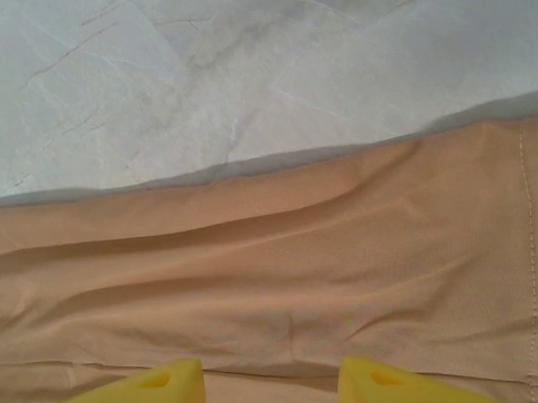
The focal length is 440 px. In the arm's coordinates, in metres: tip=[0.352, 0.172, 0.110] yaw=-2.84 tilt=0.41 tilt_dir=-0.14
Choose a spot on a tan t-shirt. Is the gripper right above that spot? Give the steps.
Tan t-shirt: at (301, 270)
Going straight down, the gripper lands at: (355, 238)
Gap right in the picture ≈ -0.022 m
Gap up in the picture ≈ -0.018 m
Picture right, in the arm's axes = (cos(yaw), sin(yaw)) = (cos(-2.84), sin(-2.84)) = (-0.955, -0.297)
Picture up, in the arm's axes = (-sin(yaw), cos(yaw)) = (0.297, -0.955)
Move = gap right × picture right + gap up × picture up = -0.022 × (-0.955, -0.297) + (-0.018) × (0.297, -0.955) = (0.016, 0.024) m
Target = tip + move = (0.352, 0.172) + (0.016, 0.024) = (0.368, 0.196) m
Distance to move = √(0.016² + 0.024²) = 0.029 m
Lined up (within 0.02 m)? 0.029 ≥ 0.02, so no
